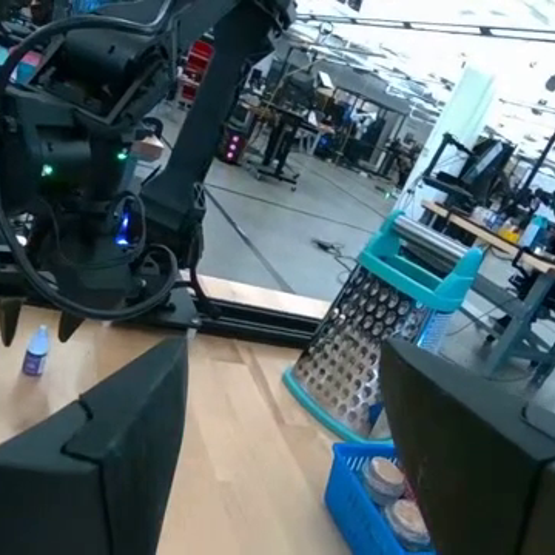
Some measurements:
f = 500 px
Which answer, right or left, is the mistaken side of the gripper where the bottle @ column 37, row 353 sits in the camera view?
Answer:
Right
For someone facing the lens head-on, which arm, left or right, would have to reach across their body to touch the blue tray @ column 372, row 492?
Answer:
Right
